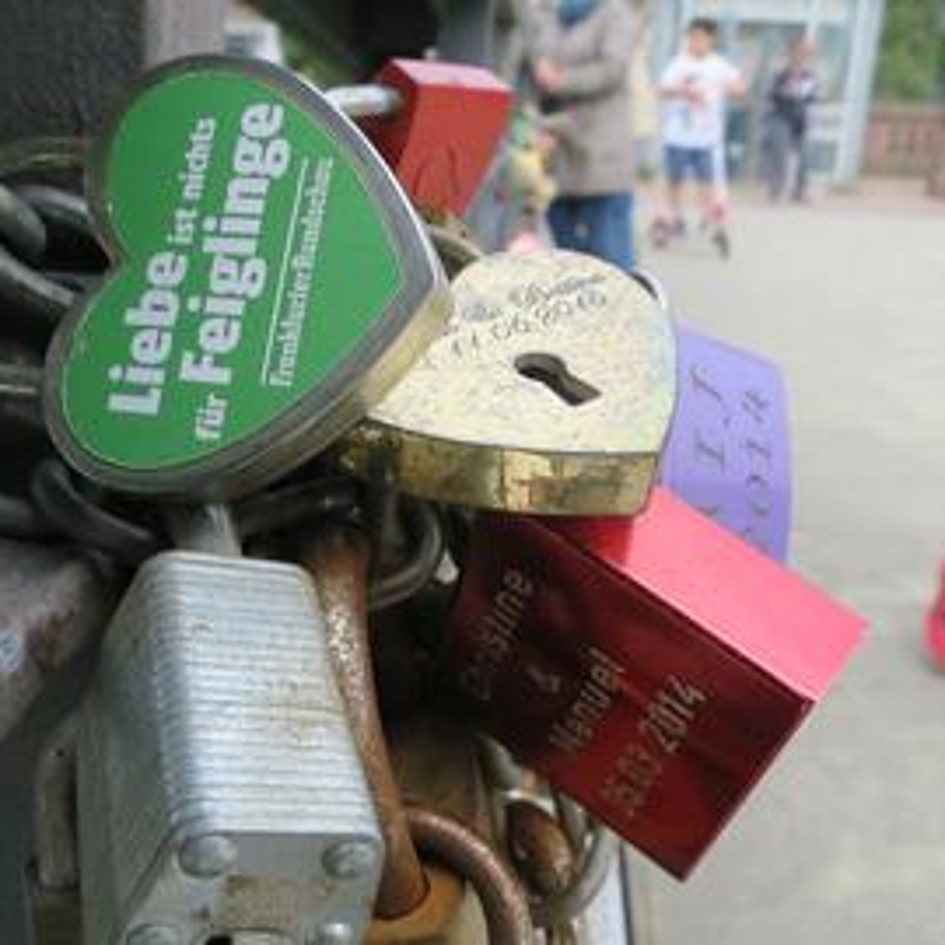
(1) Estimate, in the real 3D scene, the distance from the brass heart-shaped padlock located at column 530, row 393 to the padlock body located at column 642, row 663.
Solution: 0.041 m.
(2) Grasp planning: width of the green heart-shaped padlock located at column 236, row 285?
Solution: 0.054 m.
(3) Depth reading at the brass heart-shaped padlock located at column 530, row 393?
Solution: 0.290 m.
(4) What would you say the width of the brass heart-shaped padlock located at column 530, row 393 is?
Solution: 0.046 m.
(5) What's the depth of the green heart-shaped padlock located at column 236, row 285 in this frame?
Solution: 0.268 m.
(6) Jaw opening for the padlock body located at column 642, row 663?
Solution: 0.043 m.
